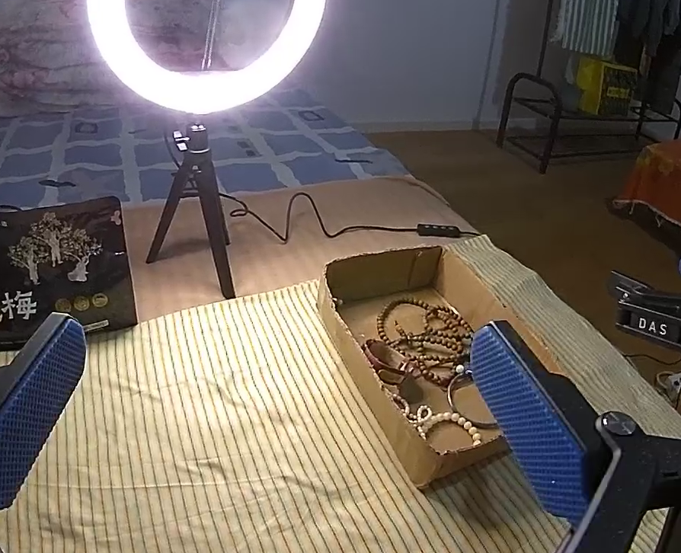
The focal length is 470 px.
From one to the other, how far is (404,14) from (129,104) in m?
1.271

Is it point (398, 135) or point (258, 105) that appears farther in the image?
point (398, 135)

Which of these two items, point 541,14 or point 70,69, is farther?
point 541,14

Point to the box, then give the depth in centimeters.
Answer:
[394,269], 55.8 centimeters

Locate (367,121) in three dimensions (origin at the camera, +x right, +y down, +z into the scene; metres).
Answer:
(0.130, -0.685, 2.019)

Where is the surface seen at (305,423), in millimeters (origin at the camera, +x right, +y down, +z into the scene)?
(-28, 135, 414)

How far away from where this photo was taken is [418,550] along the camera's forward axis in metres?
0.324

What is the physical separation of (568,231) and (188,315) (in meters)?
1.388

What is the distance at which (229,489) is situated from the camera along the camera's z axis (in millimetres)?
348

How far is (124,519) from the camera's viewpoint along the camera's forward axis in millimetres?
303

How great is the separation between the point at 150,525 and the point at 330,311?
26.2 cm

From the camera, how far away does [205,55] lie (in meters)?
0.429

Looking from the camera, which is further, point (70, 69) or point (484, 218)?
point (484, 218)

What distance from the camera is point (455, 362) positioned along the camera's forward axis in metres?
0.489

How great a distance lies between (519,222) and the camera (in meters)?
1.516

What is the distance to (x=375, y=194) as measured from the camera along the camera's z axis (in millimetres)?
810

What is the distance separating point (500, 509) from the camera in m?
0.357

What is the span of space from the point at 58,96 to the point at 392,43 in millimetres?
1399

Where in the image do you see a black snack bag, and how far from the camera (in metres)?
[20, 269], 0.384 metres
